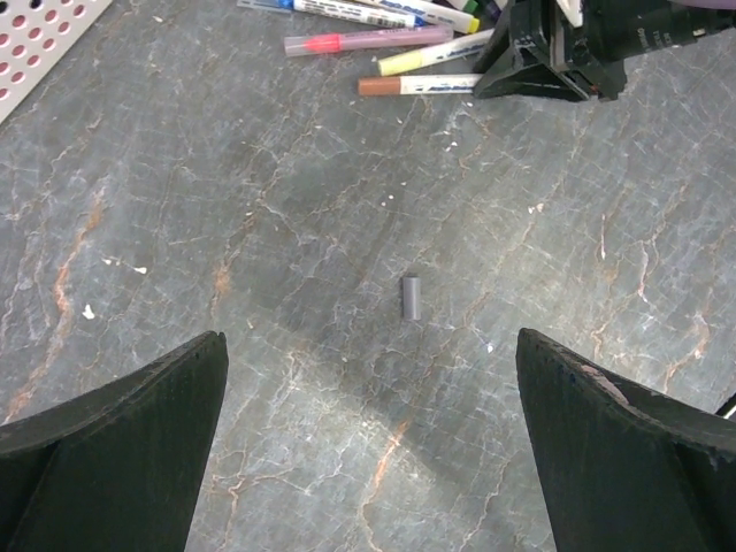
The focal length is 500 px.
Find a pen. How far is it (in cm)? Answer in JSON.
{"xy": [332, 43], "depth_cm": 34.5}
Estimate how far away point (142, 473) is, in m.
0.09
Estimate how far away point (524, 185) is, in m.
0.37
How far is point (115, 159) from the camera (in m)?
0.35
